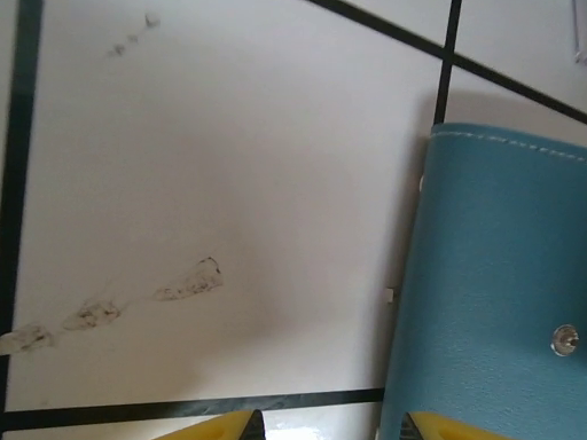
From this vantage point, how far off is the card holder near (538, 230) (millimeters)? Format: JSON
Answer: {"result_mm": 122}
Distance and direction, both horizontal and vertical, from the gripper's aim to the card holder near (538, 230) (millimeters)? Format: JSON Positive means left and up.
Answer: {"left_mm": -56, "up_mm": 27}
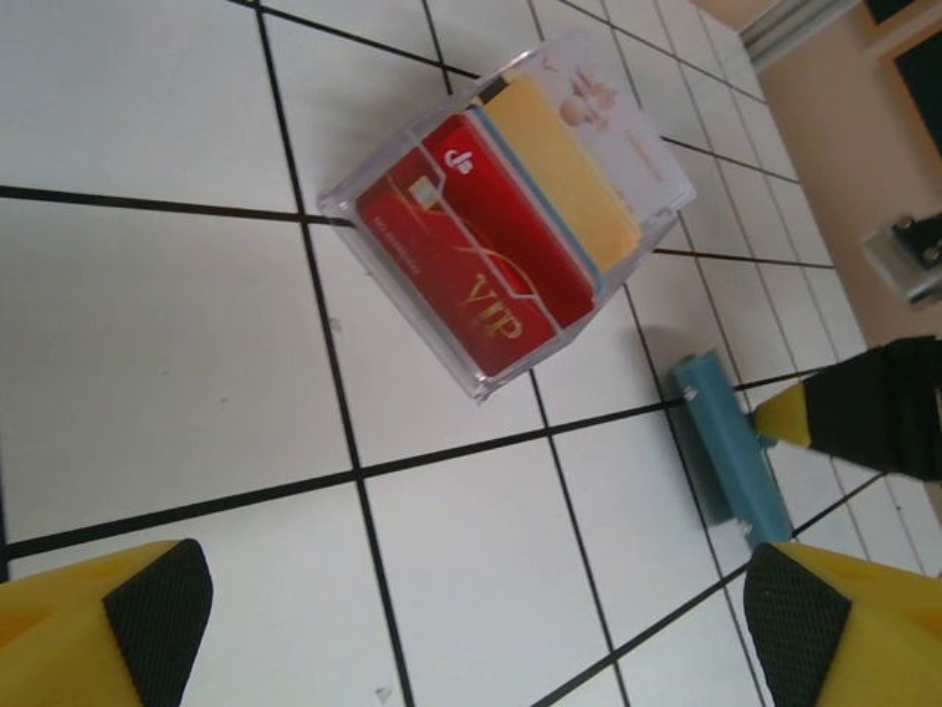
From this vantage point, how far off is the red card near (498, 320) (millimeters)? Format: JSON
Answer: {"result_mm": 234}
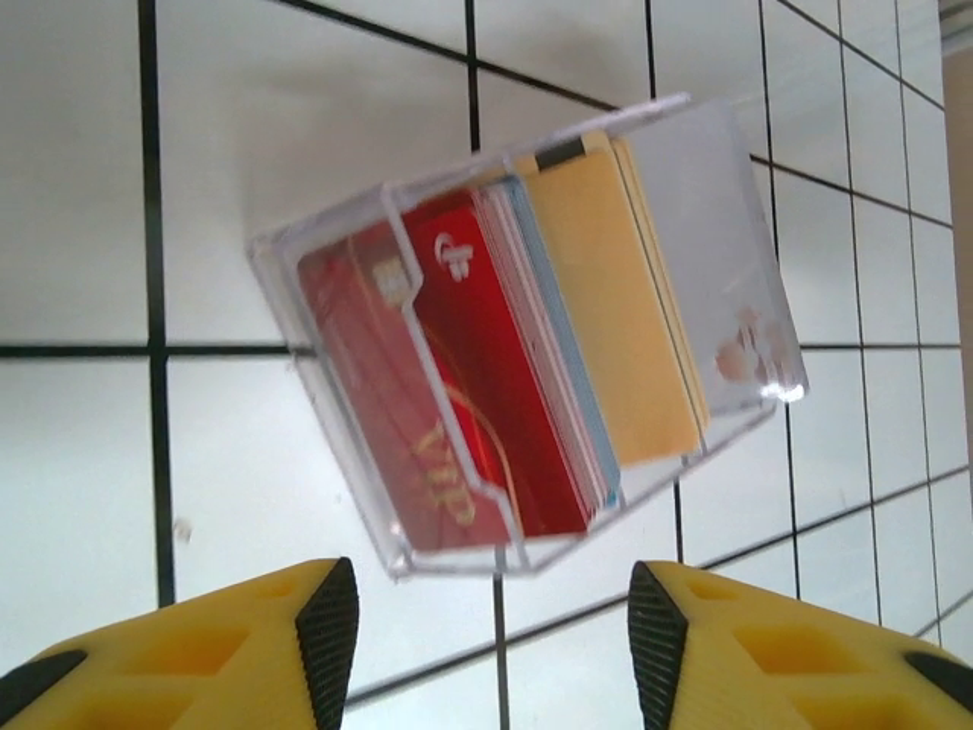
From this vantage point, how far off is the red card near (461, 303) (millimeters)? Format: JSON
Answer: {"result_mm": 143}
